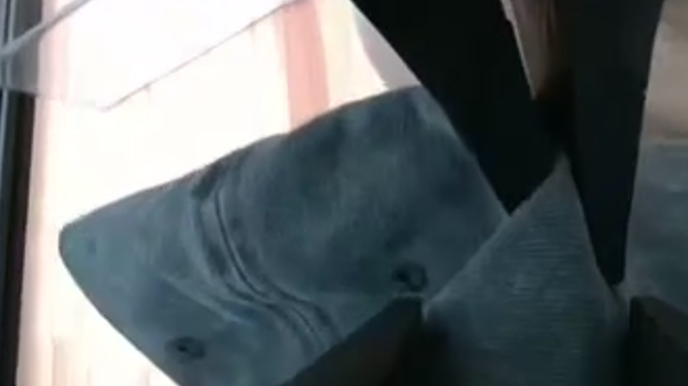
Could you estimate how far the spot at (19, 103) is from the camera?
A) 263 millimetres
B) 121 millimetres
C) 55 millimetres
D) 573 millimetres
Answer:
D) 573 millimetres
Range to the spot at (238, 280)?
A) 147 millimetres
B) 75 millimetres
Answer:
A) 147 millimetres
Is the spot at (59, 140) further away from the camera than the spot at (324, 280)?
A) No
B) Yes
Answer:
B) Yes
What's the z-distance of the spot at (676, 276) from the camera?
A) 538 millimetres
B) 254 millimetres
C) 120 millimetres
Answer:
C) 120 millimetres
